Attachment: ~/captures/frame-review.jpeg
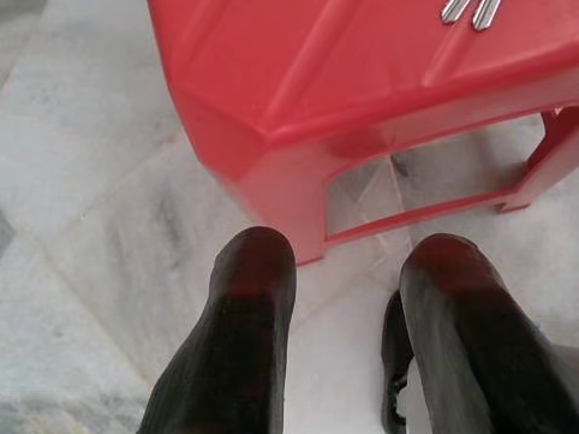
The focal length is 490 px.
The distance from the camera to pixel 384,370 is 603mm.
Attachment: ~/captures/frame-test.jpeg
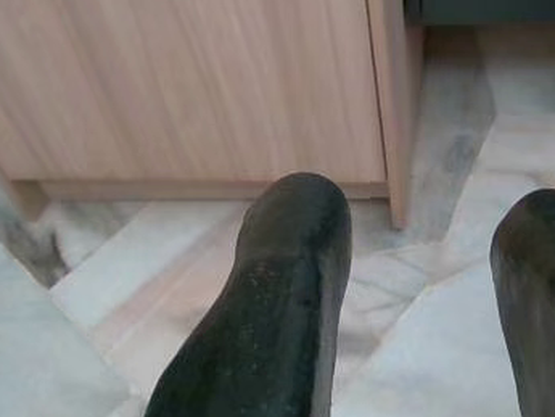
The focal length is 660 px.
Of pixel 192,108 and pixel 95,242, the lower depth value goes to pixel 192,108.
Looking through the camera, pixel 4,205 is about 1083mm away.
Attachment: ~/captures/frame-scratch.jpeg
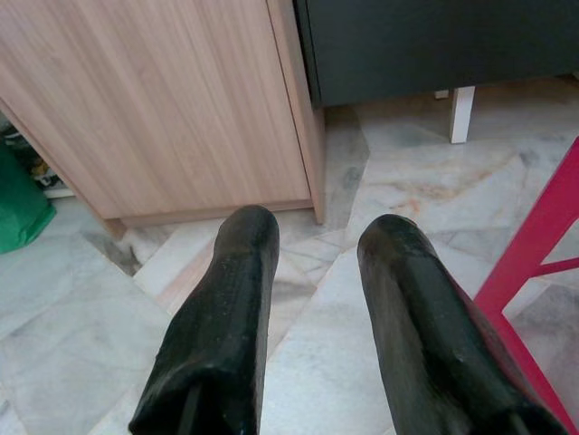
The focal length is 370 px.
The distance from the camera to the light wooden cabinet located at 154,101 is 673mm.
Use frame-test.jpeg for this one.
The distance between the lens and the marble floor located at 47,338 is 876mm.
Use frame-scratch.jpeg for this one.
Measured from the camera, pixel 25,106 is 695mm away.
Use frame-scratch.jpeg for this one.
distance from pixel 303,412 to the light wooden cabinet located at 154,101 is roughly 614mm
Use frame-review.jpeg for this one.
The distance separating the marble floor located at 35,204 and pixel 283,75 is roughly 620mm.
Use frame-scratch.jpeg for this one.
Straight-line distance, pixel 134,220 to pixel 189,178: 257mm.
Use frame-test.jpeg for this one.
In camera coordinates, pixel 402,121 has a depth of 831mm.
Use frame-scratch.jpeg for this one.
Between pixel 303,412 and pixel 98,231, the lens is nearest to pixel 303,412.
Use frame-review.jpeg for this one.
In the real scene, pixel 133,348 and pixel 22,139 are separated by 340mm, point to point.
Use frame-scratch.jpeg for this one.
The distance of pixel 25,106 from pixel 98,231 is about 428mm.
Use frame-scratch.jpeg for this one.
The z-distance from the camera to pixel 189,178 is 814mm.
